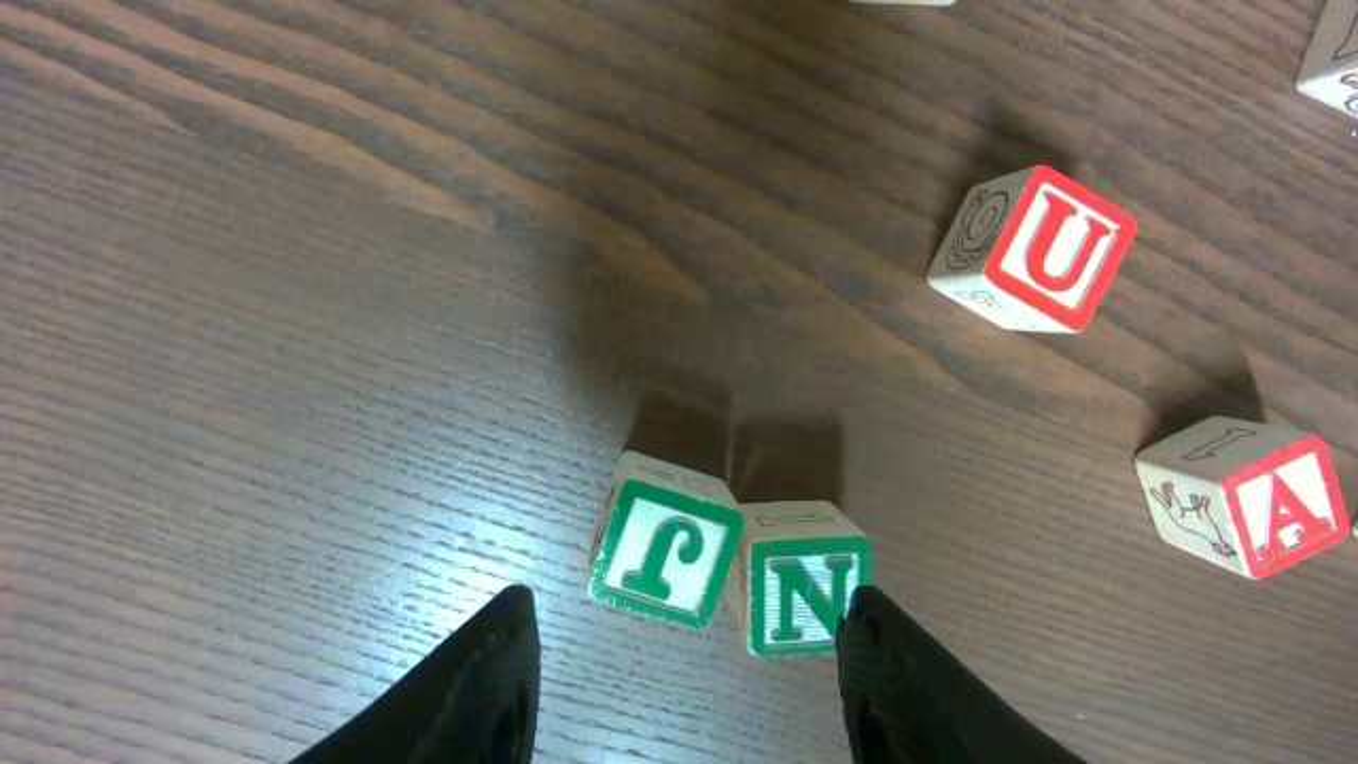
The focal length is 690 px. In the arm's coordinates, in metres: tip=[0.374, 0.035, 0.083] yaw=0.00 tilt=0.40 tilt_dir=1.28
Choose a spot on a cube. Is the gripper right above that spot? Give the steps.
Cube: at (671, 523)
Spot straight below the gripper: (645, 512)
Offset right in the image ≈ 0.006 m
Offset up in the image ≈ -0.002 m
Image right, in the arm's axes = (cos(yaw), sin(yaw)) = (cos(0.00), sin(0.00)) = (1.000, 0.000)
Image up, in the arm's axes = (-sin(yaw), cos(yaw)) = (0.000, 1.000)
Move = offset right * image right + offset up * image up = 0.006 * (1.000, 0.000) + (-0.002) * (0.000, 1.000) = (0.006, -0.002) m
Target = tip + move = (0.374, 0.035) + (0.006, -0.002) = (0.380, 0.033) m
Length of the move = sqrt(0.006^2 + (-0.002)^2) = 0.006 m
Lined up (within 0.02 m)? 0.006 < 0.02, so yes
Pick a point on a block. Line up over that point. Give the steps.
Block: at (1040, 240)
Spot straight below the gripper: (645, 512)
Offset right in the image ≈ 0.092 m
Offset up in the image ≈ 0.063 m
Image right, in the arm's axes = (cos(yaw), sin(yaw)) = (cos(0.00), sin(0.00)) = (1.000, 0.000)
Image up, in the arm's axes = (-sin(yaw), cos(yaw)) = (0.000, 1.000)
Move = offset right * image right + offset up * image up = 0.092 * (1.000, 0.000) + 0.063 * (0.000, 1.000) = (0.092, 0.063) m
Target = tip + move = (0.374, 0.035) + (0.092, 0.063) = (0.466, 0.098) m
Length of the move = sqrt(0.092^2 + 0.063^2) = 0.112 m
Lined up before moving (within 0.02 m)? 0.112 >= 0.02, so no
